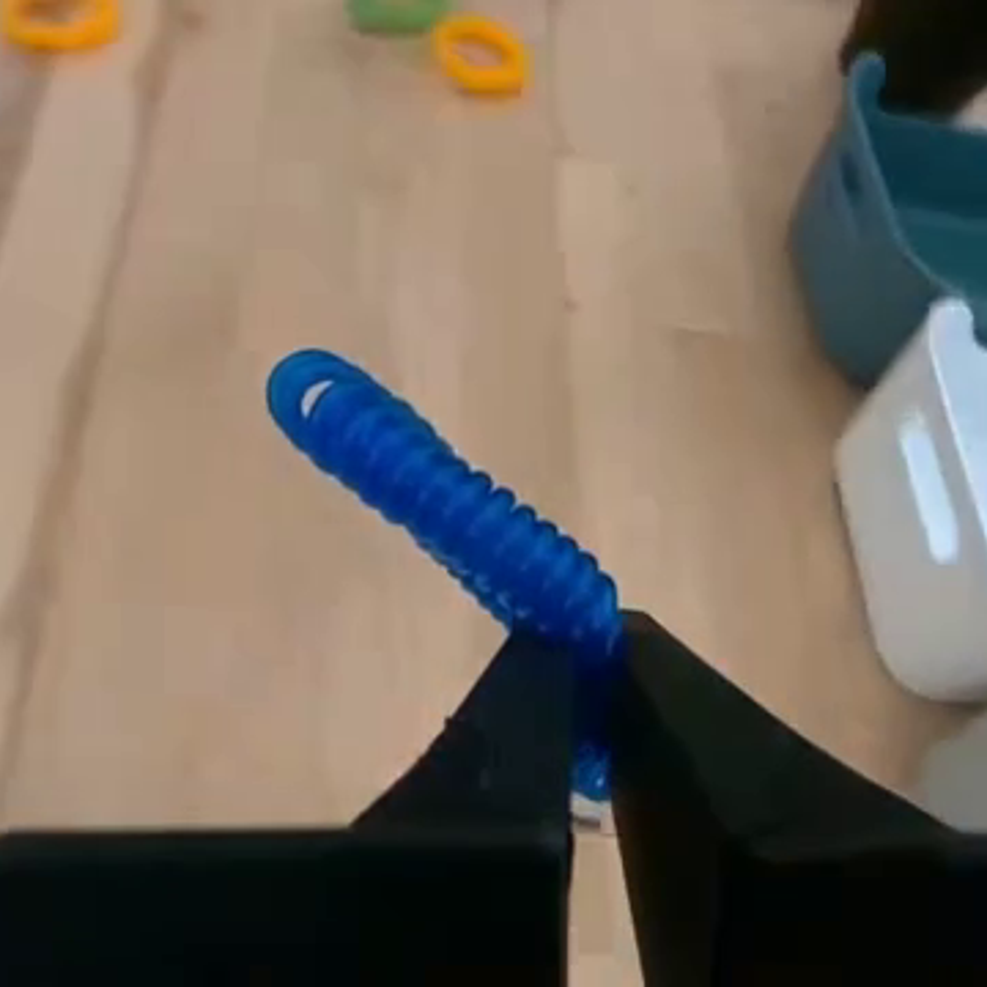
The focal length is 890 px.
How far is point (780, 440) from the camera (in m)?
0.380
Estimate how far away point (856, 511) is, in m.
0.358
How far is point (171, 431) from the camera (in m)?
0.326
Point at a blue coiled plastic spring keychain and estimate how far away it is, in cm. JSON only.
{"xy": [535, 579], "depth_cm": 9.9}
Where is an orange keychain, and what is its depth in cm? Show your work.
Location: (486, 80)
Edge pixels: (437, 54), (525, 54)
Span in the image = 525 − 437 = 88 px
Real span ≈ 4.6 cm
Distance from the camera = focal length × real span ÷ span in the image = 890 × 4.6 ÷ 88 = 46.5 cm
